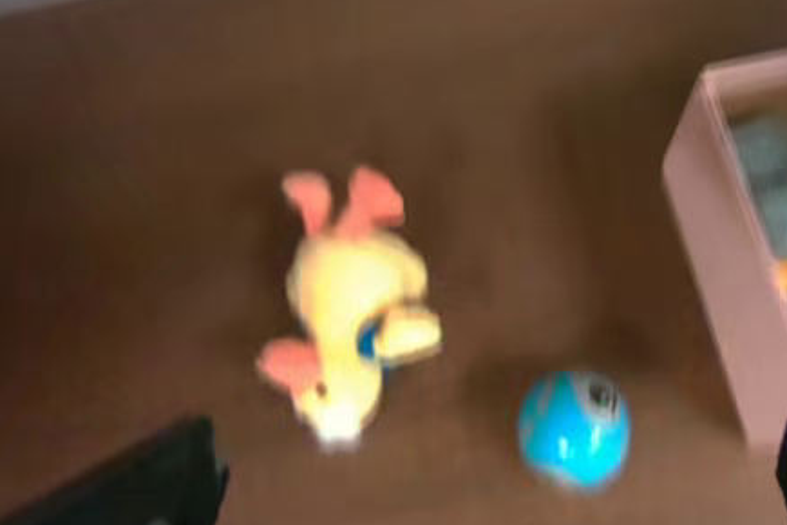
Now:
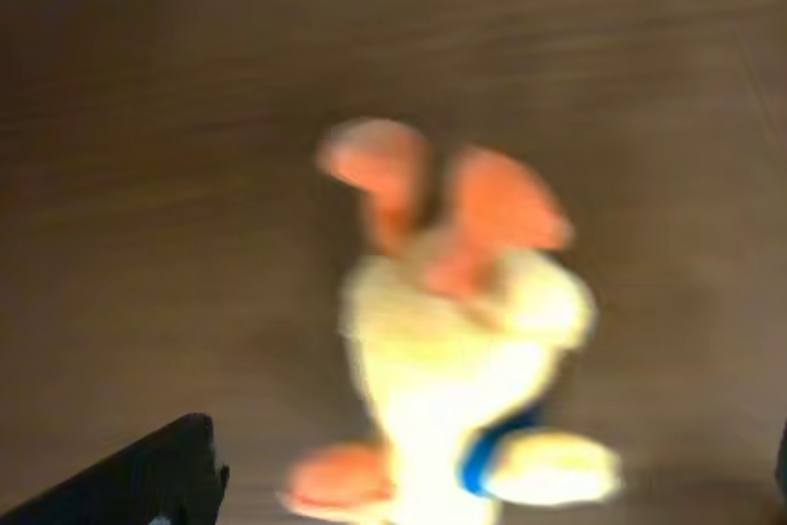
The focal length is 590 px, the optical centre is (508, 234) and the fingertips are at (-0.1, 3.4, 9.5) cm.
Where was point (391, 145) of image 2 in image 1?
[313, 180]
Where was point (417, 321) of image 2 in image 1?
[332, 258]
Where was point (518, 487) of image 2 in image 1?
[391, 344]
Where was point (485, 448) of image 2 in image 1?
[372, 327]
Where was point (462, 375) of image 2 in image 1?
[358, 283]
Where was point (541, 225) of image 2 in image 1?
[396, 207]
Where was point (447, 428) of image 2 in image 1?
[350, 318]
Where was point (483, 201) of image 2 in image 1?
[366, 193]
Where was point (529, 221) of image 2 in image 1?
[389, 204]
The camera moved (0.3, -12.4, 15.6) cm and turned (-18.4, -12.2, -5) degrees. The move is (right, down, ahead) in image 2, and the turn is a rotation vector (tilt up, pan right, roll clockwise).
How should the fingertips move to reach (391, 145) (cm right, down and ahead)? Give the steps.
Match in image 1: (313, 180)
Lens distortion: small
With the camera's turn undone = (313, 180) rotated by (18.4, 12.2, 5) degrees = (449, -30)
Parallax in y = -30 - 145 = -175 px
Pixels from centre = -30 - 234 = -264 px
Depth = (focal length * move down - pixels from centre * move ahead) / parallax = (590 * (-12.4) - (-264) * 15.6) / (-175) = (-7316 - (-4118.4)) / (-175) = -3197.6 / (-175) = 18.3 cm
Right of the camera = (x - centre x) * depth / focal length = (391 - 508) * 18.3 / 590 = -3.6 cm
Down from the camera = (y - centre y) * depth / focal length = (145 - 234) * 18.3 / 590 = -2.8 cm
Offset = (right, down, depth) - fingertips = (-3.6, -2.8, 18.3) - (-0.1, 3.4, 9.5) = (-3.5, -6.2, 8.8) cm
Between the fingers? no
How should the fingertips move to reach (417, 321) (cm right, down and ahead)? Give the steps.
Match in image 1: (332, 258)
Lens distortion: small
With the camera's turn undone = (332, 258) rotated by (18.4, 12.2, 5) degrees = (466, 56)
Parallax in y = 56 - 321 = -265 px
Pixels from centre = 56 - 234 = -178 px
Depth = (focal length * move down - pixels from centre * move ahead) / parallax = (590 * (-12.4) - (-178) * 15.6) / (-265) = (-7316 - (-2776.8)) / (-265) = -4539.2 / (-265) = 17.1 cm
Right of the camera = (x - centre x) * depth / focal length = (417 - 508) * 17.1 / 590 = -2.6 cm
Down from the camera = (y - centre y) * depth / focal length = (321 - 234) * 17.1 / 590 = 2.5 cm
Offset = (right, down, depth) - fingertips = (-2.6, 2.5, 17.1) - (-0.1, 3.4, 9.5) = (-2.5, -0.9, 7.6) cm
Between the fingers? no
